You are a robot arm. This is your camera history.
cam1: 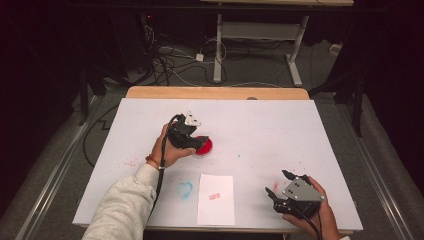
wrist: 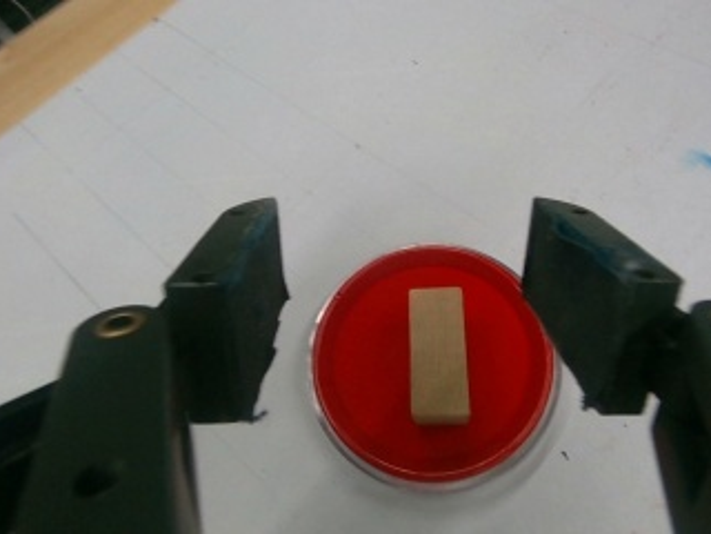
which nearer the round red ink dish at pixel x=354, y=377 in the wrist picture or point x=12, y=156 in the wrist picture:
the round red ink dish at pixel x=354, y=377 in the wrist picture
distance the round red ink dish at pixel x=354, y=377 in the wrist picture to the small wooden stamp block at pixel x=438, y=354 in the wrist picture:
4 centimeters
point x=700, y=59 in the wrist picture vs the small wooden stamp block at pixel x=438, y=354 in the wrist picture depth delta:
7 centimeters
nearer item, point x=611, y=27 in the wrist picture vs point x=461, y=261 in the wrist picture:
point x=461, y=261 in the wrist picture
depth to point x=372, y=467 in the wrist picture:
14 centimeters
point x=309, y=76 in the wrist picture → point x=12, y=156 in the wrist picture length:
15 centimeters
